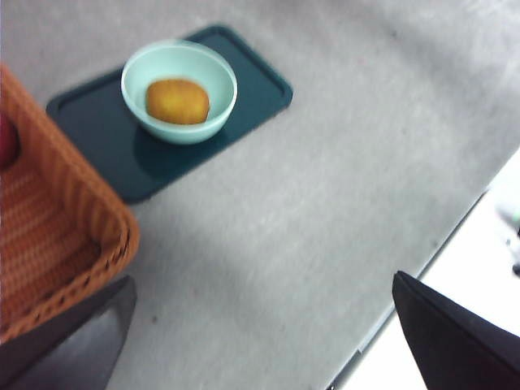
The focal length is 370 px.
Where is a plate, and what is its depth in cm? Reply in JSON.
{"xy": [89, 123], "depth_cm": 41.9}
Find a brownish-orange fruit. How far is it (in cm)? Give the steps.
Pixel: (177, 100)
Opposite edges: (145, 101), (209, 101)
Apparent span = 209 - 145 = 64 px
Actual span: about 6.8 cm
Distance from the camera = focal length * actual span / apparent span = 370 * 6.8 / 64 = 39.3 cm
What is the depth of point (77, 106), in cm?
42.6
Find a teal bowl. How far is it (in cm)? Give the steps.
Pixel: (136, 81)
Opposite edges: (141, 49), (220, 128)
Apparent span = sqrt((220 - 141)^2 + (128 - 49)^2) = 112 px
Actual span: about 12.3 cm
Distance from the camera = focal length * actual span / apparent span = 370 * 12.3 / 112 = 40.6 cm
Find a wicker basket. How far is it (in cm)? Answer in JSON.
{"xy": [49, 236], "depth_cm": 35.0}
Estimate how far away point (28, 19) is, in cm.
47.1
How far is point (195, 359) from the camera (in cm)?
33.2
